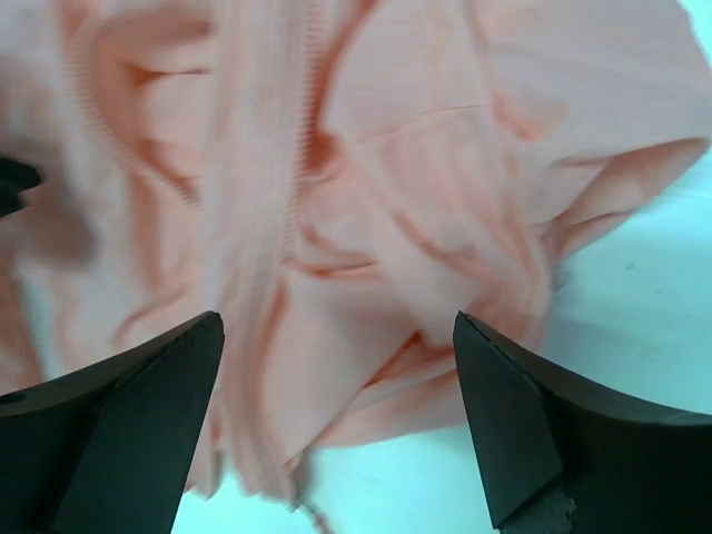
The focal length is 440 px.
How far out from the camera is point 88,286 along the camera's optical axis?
31.8 centimetres

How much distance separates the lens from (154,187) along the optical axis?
0.281m

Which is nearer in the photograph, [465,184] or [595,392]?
[595,392]

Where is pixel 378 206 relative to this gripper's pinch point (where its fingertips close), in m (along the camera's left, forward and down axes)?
(-0.017, 0.059, -0.049)

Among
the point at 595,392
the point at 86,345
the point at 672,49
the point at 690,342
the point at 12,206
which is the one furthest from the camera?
the point at 86,345

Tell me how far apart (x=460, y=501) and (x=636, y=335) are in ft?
0.459

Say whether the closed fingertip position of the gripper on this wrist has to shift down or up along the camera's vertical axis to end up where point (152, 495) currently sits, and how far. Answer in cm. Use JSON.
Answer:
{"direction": "down", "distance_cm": 3.5}

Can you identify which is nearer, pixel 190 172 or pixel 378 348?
pixel 378 348

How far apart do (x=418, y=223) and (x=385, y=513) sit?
0.199 meters

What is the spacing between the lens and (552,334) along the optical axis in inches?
8.66

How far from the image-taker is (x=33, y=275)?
35.1 centimetres

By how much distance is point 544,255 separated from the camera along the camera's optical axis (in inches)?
7.45

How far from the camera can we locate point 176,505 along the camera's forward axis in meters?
0.114

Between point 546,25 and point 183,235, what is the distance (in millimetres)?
242

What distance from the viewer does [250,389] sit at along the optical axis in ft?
0.861

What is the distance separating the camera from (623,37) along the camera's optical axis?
17.1cm

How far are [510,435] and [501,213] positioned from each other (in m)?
0.113

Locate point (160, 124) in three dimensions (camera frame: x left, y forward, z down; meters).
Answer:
(0.117, 0.258, -0.089)

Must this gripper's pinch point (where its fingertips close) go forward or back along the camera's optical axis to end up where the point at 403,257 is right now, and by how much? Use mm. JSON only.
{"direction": "forward", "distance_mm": 55}

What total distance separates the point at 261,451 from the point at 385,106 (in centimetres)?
21.9

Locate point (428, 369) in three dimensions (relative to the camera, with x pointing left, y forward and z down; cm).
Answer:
(-3.7, 22.2, 4.9)

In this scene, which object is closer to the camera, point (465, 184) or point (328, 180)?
point (465, 184)

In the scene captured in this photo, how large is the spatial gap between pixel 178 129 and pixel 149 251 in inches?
3.68

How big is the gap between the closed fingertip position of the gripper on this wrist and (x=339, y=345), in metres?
0.092

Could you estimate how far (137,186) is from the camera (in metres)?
0.282

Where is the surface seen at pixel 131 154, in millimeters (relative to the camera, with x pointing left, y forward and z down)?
(144, 277, -77)

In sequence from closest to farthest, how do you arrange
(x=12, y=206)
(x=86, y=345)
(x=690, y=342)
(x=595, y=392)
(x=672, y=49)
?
(x=595, y=392) → (x=672, y=49) → (x=690, y=342) → (x=12, y=206) → (x=86, y=345)
